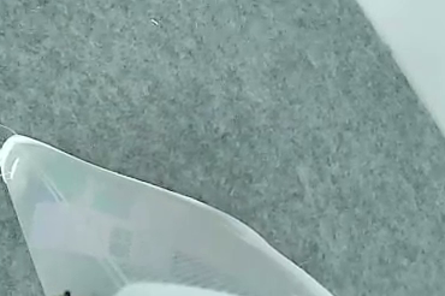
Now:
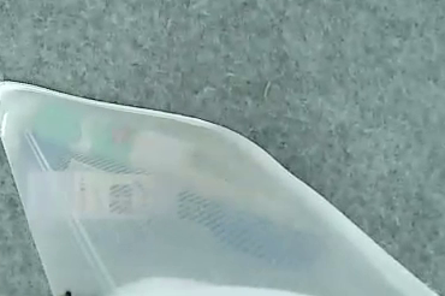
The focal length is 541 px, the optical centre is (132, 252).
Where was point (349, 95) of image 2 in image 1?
out of view
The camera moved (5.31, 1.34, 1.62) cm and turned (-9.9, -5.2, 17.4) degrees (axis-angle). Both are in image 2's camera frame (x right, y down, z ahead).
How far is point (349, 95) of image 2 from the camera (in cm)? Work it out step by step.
Same point in image 1: out of view, so can't triangulate
Depth by eye ≈ 36.9 cm
